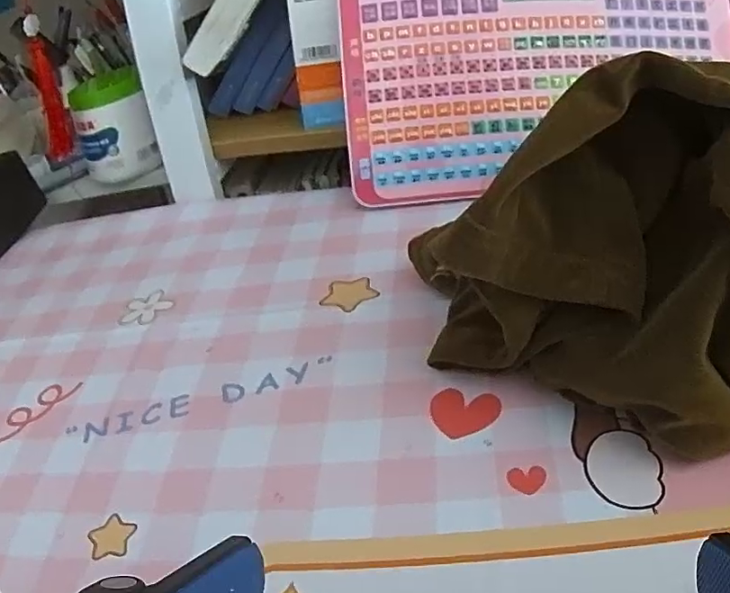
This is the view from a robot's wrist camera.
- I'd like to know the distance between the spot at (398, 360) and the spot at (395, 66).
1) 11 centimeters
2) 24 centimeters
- 2
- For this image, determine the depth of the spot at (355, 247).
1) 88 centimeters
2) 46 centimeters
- 2
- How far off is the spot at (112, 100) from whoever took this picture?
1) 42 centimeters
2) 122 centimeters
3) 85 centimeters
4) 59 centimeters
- 4
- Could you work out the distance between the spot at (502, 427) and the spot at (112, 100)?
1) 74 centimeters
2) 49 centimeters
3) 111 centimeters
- 2
